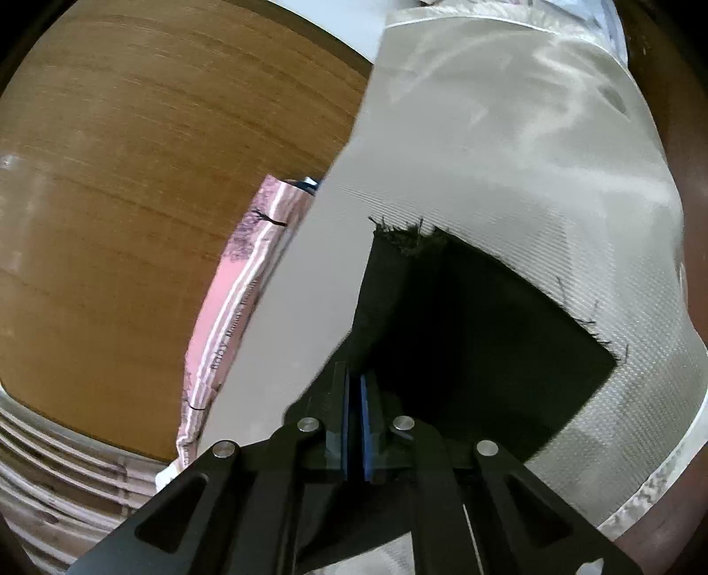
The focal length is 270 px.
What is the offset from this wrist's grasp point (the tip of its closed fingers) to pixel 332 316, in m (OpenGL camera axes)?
(-0.026, 0.016, -0.219)

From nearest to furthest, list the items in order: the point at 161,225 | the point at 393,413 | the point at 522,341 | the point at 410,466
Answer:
the point at 410,466 < the point at 393,413 < the point at 522,341 < the point at 161,225

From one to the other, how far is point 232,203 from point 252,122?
216 millimetres

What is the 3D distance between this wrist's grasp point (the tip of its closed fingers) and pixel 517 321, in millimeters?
121

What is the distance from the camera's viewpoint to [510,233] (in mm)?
188

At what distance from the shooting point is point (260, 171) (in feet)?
1.99

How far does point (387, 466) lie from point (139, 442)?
150.9cm

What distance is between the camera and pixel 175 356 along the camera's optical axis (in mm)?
788

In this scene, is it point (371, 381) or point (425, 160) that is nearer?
point (371, 381)

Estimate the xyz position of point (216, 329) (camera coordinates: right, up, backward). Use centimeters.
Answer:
(-32.8, -6.8, -60.0)

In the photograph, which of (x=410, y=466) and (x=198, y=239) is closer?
(x=410, y=466)

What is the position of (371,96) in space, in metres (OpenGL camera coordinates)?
(0.046, 0.481, -0.510)

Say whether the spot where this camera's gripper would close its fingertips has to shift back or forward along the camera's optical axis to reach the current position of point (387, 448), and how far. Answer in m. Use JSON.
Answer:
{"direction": "back", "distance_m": 0.055}

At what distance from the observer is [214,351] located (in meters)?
0.62

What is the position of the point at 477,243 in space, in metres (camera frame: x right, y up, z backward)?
(0.106, 0.048, -0.210)

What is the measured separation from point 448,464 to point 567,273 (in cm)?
15.8

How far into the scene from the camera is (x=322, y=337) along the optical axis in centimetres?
35.2

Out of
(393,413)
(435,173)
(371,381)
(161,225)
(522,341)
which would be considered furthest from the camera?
(161,225)

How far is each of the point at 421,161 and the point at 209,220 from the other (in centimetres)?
55.6

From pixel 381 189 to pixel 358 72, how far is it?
18.66 inches

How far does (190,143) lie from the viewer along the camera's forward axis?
489 mm

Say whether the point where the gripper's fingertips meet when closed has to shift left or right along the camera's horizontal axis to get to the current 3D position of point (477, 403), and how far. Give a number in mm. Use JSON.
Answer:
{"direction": "right", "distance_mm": 87}

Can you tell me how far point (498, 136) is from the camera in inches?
9.87

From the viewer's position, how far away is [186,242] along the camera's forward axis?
2.044 feet

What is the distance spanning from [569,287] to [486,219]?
0.317 ft

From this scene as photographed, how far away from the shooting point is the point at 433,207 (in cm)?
26.4

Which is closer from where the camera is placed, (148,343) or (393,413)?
(393,413)
